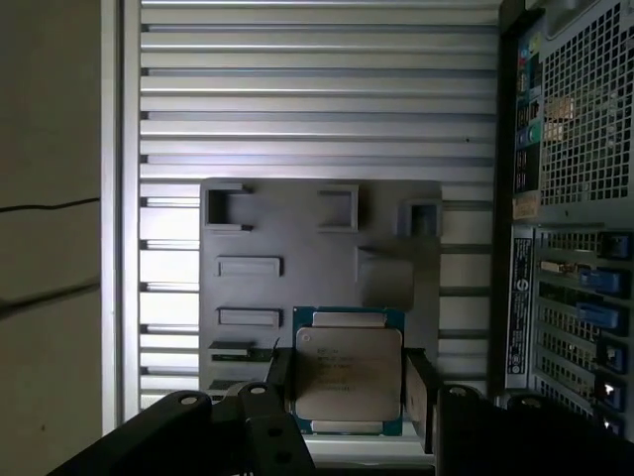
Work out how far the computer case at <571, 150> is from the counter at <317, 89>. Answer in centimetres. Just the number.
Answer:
20.9
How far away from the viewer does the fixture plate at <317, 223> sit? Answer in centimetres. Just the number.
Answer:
35.3
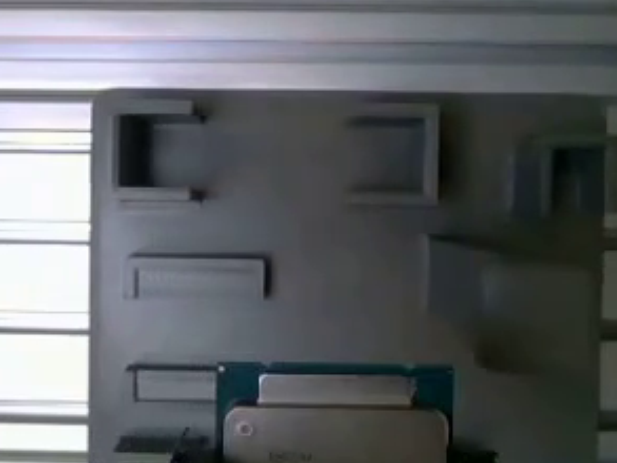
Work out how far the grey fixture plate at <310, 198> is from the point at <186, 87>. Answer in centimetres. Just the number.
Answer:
7.2
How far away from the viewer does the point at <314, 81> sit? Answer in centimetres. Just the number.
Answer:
35.7
